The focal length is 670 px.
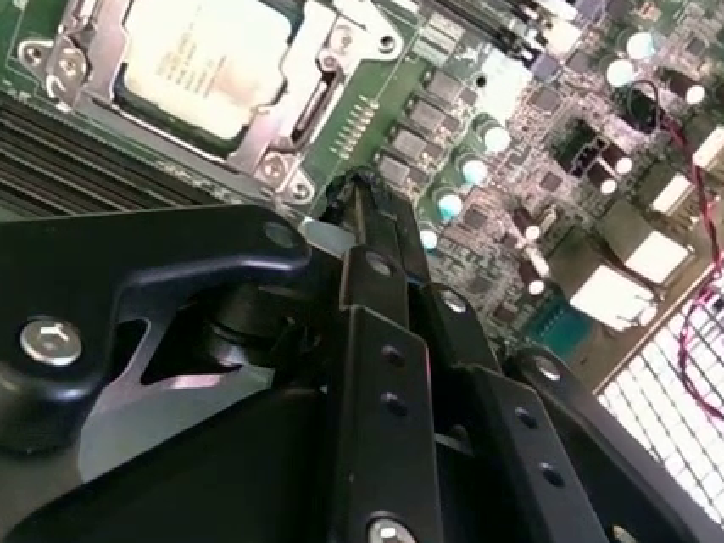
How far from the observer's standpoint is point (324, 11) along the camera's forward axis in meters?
0.195

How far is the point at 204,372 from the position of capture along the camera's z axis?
10.9cm

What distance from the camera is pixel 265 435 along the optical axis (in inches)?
3.17

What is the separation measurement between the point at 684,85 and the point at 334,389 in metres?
0.177

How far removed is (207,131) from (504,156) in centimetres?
9.9

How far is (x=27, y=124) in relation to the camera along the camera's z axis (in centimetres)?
20.9

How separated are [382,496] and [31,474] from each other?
0.122 ft

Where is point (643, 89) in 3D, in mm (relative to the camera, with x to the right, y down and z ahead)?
(90, -58, 218)

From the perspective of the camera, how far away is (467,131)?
0.223 m

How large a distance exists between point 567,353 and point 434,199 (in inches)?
3.10

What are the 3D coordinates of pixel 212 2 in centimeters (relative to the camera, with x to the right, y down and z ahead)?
(-4.3, -7.8, 19.0)

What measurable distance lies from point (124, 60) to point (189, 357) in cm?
12.5

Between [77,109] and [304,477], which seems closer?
[304,477]

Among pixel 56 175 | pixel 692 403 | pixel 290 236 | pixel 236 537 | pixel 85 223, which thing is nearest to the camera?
pixel 236 537

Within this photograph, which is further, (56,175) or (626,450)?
(56,175)

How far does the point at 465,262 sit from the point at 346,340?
6.22 inches

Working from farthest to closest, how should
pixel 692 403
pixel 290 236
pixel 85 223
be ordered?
pixel 692 403 > pixel 290 236 > pixel 85 223

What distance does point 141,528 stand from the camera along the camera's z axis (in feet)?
0.203

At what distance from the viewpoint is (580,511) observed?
0.275 ft

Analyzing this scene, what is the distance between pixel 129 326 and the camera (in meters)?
0.097

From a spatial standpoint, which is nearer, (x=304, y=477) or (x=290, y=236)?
(x=304, y=477)

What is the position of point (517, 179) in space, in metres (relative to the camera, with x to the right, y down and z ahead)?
(0.053, -0.032, 0.232)

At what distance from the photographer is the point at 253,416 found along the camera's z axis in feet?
0.271
